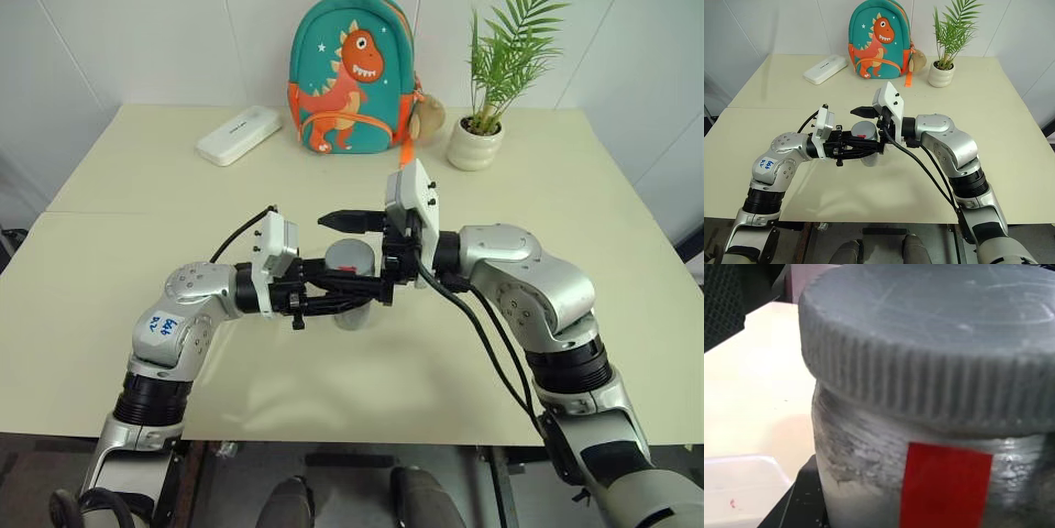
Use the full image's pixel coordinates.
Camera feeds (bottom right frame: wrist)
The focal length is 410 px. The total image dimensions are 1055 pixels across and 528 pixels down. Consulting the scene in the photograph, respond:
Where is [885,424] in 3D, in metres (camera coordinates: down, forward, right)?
(0.004, 0.053, 0.001)

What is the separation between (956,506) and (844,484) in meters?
0.02

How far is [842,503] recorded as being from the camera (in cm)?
5.9

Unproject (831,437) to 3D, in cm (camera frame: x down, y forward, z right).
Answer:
(0.6, 5.8, -0.7)

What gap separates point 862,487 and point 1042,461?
0.02m

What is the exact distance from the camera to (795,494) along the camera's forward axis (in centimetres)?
7.0

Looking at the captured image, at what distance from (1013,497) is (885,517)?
17 millimetres

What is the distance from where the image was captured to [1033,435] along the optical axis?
0.05 m

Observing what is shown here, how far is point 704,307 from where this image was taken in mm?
68

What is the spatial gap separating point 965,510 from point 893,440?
1.3 centimetres

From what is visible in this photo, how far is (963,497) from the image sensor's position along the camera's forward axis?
2.06 inches

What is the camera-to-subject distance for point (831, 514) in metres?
0.06

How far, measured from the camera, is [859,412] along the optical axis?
55mm

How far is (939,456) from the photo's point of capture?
52 millimetres

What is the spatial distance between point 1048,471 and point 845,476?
0.090 ft

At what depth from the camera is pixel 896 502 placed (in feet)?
0.18

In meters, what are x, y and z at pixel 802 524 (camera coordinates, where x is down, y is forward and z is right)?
(0.020, 0.064, -0.012)
